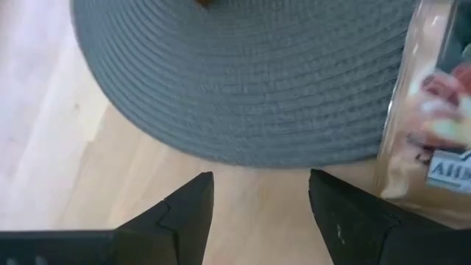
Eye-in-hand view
lateral move to align with the logo at (449, 176): Right: 2.8 in.
